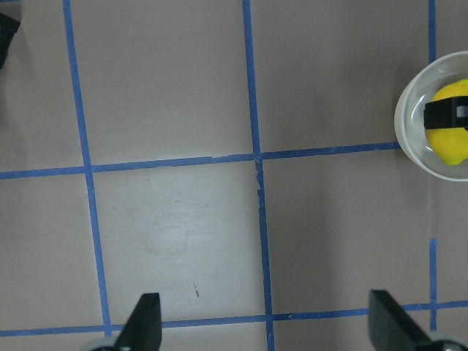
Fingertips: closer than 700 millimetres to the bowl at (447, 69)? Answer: yes
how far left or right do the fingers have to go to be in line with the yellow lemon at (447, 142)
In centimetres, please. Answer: 24.5 centimetres to the right
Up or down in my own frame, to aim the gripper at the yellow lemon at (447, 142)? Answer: up
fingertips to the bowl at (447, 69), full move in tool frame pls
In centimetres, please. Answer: 25.0 centimetres to the right, then 16.1 centimetres up, then 28.4 centimetres forward
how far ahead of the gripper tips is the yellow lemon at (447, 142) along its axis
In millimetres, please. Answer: about 265 millimetres
